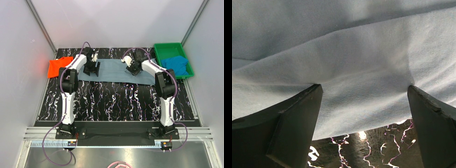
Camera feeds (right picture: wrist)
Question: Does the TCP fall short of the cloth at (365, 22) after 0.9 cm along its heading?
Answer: Yep.

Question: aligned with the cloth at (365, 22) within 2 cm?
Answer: Nope.

